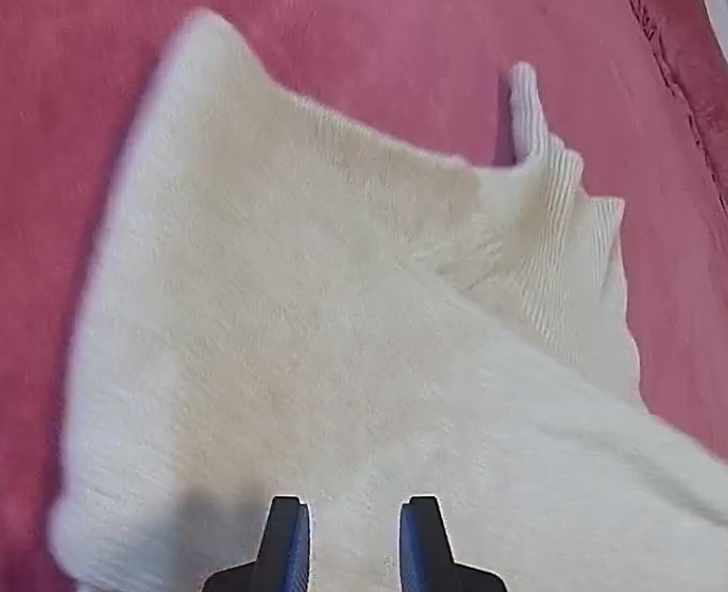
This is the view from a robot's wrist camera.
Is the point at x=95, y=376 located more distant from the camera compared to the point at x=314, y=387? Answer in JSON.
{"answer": false}
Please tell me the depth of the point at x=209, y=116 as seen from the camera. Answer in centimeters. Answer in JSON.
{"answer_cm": 20.2}
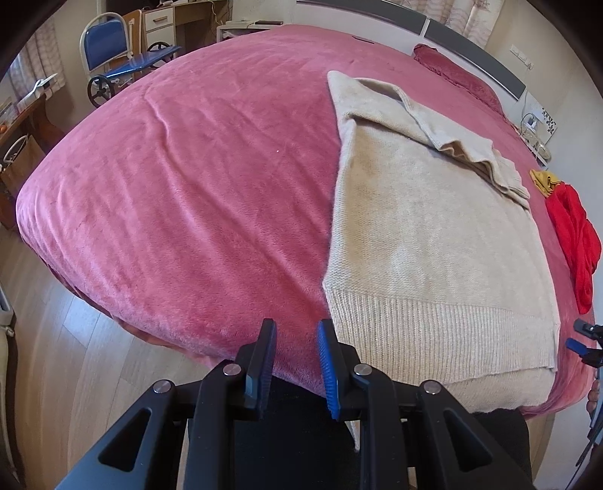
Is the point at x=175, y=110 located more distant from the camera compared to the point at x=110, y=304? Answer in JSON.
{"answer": true}
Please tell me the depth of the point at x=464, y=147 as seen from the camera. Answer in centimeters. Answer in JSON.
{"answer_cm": 25.0}
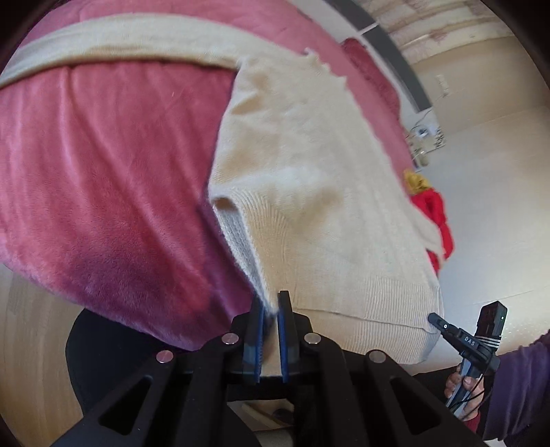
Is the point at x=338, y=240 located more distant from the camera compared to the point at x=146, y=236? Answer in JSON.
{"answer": true}
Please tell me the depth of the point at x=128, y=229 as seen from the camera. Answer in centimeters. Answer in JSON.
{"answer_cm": 11.1}
